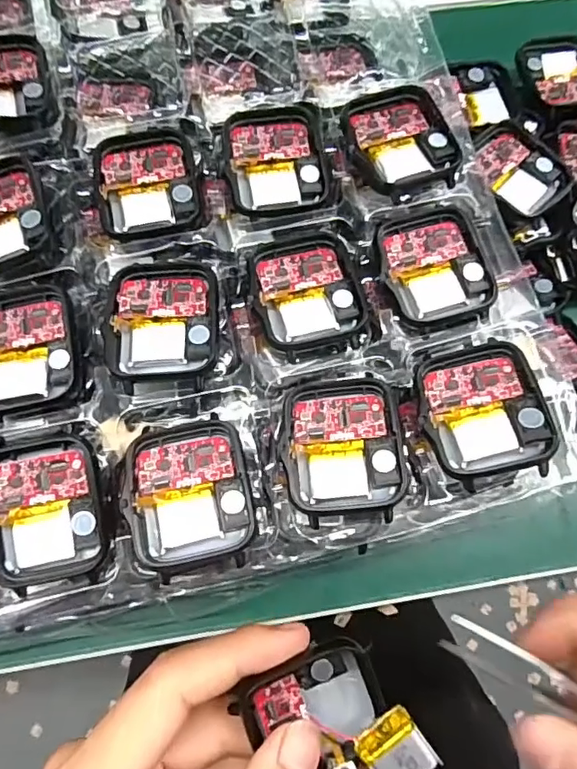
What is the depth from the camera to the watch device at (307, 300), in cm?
18.9
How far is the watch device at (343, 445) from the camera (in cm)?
17.1
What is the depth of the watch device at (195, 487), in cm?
16.5
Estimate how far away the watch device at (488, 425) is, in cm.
17.0
